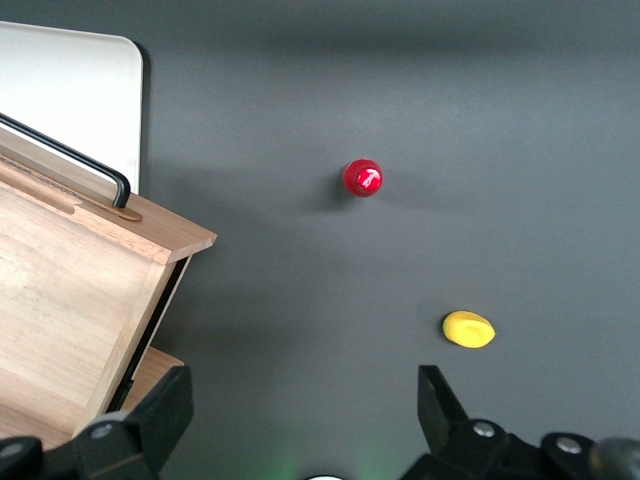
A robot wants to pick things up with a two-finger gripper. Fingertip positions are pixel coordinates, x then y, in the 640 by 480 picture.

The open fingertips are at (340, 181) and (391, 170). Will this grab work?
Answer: Yes

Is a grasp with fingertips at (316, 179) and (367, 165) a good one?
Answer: No

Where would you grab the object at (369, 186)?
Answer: [[345, 177], [388, 180]]

